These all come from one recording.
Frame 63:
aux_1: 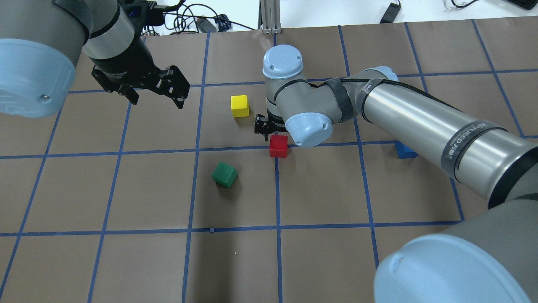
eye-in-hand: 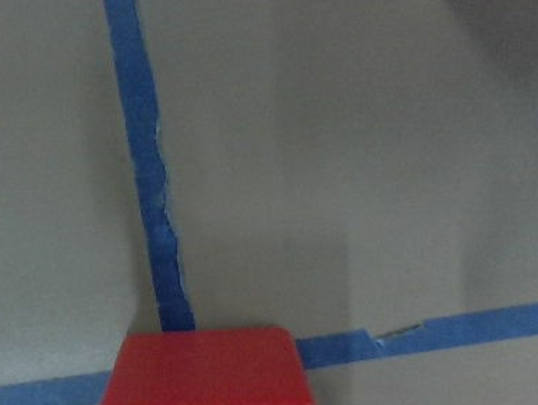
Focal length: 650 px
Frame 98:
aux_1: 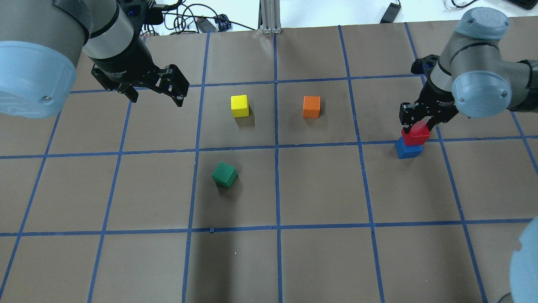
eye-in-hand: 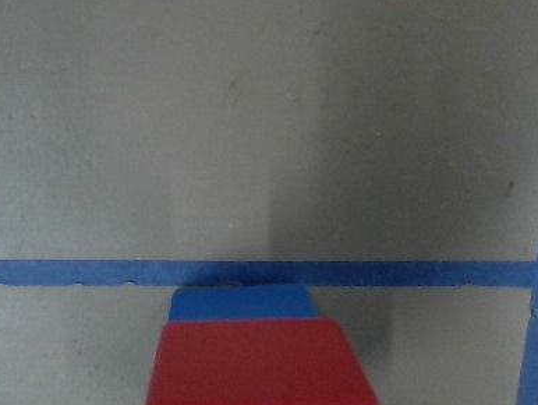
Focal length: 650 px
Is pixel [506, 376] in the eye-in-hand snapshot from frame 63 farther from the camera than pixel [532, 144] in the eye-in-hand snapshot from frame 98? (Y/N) N
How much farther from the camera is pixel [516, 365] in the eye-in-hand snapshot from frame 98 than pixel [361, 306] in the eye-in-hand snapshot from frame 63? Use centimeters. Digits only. 6.0
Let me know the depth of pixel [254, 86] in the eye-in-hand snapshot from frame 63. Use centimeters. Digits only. 17.8
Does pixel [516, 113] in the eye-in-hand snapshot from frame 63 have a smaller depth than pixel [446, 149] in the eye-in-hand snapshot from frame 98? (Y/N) Y
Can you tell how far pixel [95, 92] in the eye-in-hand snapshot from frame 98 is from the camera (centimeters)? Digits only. 21.2
